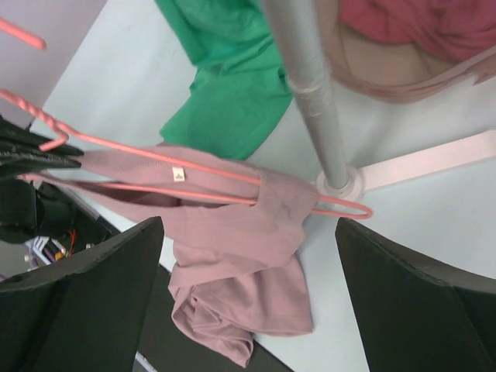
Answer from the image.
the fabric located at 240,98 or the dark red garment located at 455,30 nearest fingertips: The fabric.
